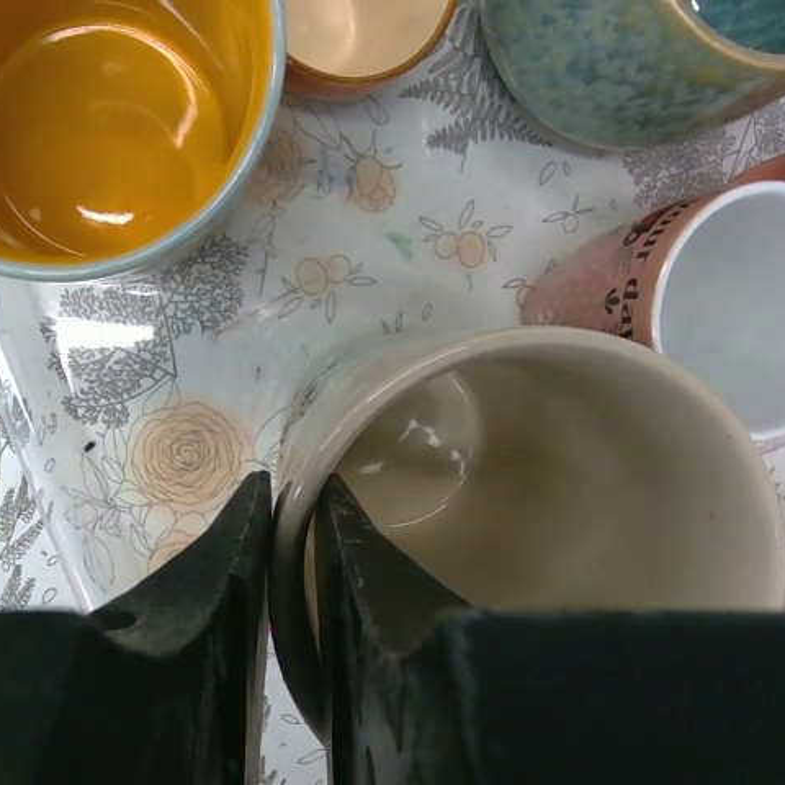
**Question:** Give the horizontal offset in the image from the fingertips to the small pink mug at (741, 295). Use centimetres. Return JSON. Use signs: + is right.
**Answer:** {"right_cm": 13}

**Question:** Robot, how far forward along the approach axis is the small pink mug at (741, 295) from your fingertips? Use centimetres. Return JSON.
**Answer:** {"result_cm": 7}

